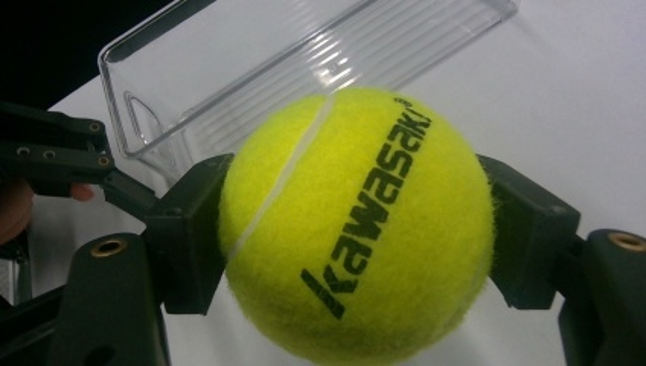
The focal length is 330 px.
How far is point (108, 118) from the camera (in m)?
0.30
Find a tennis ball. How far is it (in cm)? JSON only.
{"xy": [357, 208], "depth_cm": 6.5}
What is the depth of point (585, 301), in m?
0.07
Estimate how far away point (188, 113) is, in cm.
26.6
